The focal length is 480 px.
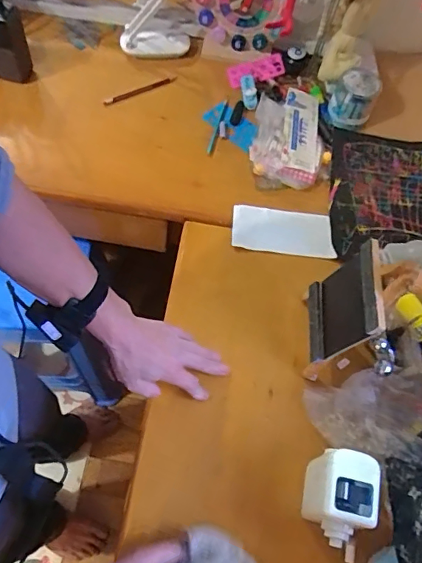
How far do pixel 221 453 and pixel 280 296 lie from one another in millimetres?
256

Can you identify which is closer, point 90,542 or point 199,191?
point 199,191

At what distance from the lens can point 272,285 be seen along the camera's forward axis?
2.528 feet

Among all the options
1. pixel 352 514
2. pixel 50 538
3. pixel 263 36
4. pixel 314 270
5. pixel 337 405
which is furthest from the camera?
pixel 50 538

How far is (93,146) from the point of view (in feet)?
2.933

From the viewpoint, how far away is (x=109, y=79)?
0.975 metres

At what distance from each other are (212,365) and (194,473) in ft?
0.482

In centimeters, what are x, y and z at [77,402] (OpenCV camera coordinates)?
(-38.6, 35.1, 135.6)

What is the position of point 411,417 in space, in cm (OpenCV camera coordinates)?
(26.0, 17.8, 64.0)

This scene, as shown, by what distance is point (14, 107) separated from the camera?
92.1 cm

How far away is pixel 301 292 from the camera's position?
2.517 feet

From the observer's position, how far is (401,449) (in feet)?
2.009

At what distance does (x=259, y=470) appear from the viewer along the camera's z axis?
2.097ft

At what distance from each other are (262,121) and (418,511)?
0.665m

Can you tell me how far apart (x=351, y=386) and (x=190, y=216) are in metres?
0.385

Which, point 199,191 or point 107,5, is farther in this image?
point 107,5

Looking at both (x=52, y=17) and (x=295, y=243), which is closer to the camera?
(x=295, y=243)

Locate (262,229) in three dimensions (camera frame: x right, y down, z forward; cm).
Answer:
(8.7, -8.7, 82.9)

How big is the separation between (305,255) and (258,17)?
49.0cm

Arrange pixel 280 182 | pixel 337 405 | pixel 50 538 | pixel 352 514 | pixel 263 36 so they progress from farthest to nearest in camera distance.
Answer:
1. pixel 50 538
2. pixel 263 36
3. pixel 280 182
4. pixel 337 405
5. pixel 352 514

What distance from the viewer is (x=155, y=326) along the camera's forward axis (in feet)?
2.084

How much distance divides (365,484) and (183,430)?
0.791 ft

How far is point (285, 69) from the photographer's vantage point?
100.7 cm
